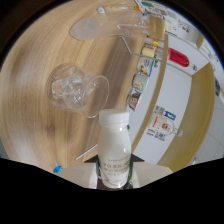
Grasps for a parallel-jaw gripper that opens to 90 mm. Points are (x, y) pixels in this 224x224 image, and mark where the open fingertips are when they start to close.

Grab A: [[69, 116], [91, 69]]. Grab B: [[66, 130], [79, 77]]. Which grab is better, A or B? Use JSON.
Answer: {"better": "A", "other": "finger_hits_object"}

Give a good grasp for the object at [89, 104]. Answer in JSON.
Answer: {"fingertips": [[70, 117], [89, 64]]}

